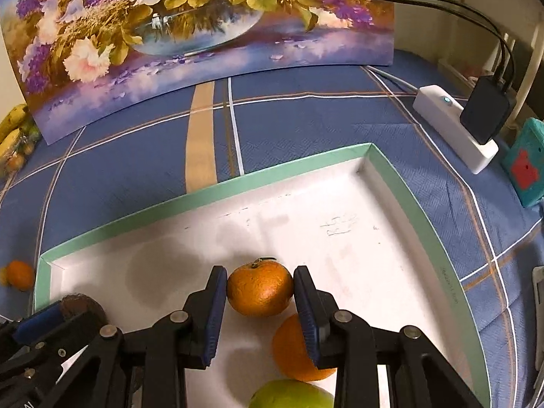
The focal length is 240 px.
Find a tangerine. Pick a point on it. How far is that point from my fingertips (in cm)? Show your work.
Where the fingertips would meet: pixel (259, 276), depth ≈ 12.9 cm
Tangerine: pixel (260, 288), depth ≈ 10.9 cm
Ahead = object depth - fingertip depth = 10.9 - 12.9 = -2.0 cm
Right of the fingertips ≈ 0.0 cm
Down from the fingertips ≈ 0.0 cm
Total distance = sqrt(ahead^2 + right^2 + down^2) = sqrt((-2.0)^2 + 0.0^2 + 0.0^2) = 2.0 cm
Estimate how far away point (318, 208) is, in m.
0.164
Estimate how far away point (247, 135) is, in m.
0.203
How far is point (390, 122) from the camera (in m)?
0.207
